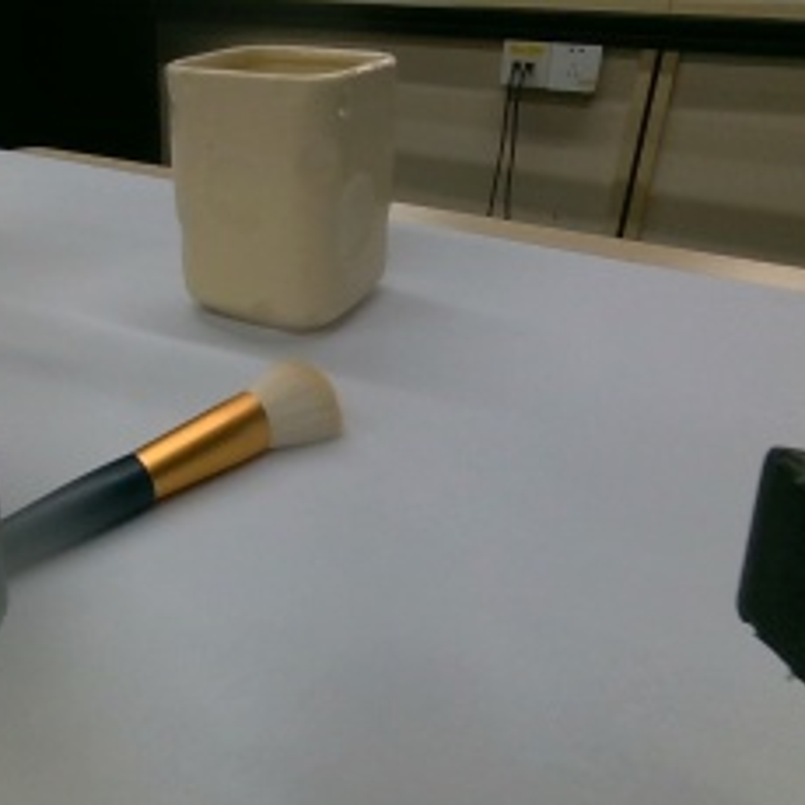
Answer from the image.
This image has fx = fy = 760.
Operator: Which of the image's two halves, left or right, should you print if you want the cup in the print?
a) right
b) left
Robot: b)
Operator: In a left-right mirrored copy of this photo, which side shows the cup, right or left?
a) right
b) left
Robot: a)
